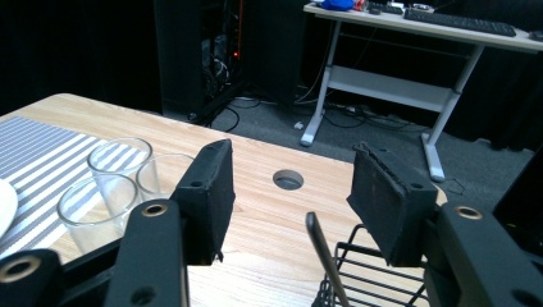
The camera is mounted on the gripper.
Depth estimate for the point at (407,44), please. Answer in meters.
1.598 meters
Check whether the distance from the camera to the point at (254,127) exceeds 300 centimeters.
no
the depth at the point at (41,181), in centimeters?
39.7 centimeters
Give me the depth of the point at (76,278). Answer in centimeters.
6.1 centimeters
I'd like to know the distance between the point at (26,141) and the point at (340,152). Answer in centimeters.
140.8 centimeters
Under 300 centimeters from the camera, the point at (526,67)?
yes
